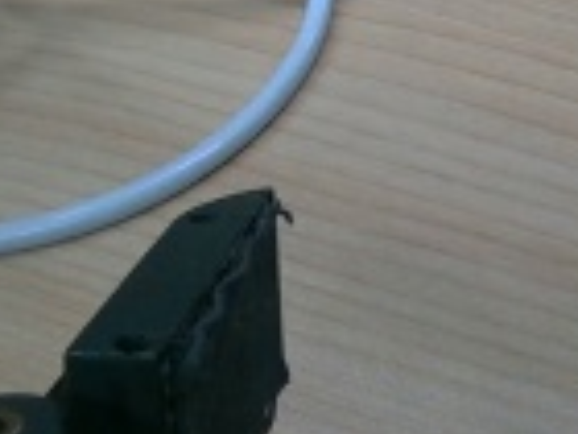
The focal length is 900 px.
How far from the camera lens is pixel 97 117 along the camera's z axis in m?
0.19

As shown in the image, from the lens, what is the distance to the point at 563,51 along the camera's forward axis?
0.18 m

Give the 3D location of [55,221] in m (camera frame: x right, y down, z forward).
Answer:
(-0.040, 0.001, 0.170)

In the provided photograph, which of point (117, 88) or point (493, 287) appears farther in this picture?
point (117, 88)

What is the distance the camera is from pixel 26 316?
16.2cm

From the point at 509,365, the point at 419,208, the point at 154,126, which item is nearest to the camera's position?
the point at 509,365

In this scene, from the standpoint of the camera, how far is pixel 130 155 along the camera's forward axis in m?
0.18

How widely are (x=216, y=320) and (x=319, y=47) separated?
120mm

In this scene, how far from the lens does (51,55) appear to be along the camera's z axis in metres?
0.20

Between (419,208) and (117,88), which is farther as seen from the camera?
(117,88)

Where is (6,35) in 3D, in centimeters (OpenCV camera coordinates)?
(-5.9, -3.9, 20.7)

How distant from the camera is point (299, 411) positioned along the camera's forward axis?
145mm

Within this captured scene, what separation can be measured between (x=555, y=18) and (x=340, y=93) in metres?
0.05

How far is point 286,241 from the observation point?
0.17m

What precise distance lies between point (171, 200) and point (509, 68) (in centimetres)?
7.3

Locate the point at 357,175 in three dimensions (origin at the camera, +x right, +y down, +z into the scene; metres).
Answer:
(0.013, -0.008, 0.171)

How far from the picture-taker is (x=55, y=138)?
0.611 ft

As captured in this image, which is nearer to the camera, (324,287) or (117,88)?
(324,287)

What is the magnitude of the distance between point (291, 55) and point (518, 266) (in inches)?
2.59

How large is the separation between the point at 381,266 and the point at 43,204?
64 mm

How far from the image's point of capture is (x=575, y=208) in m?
0.16

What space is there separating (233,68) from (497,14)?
59 millimetres

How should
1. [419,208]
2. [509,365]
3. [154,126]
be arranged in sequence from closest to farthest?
1. [509,365]
2. [419,208]
3. [154,126]
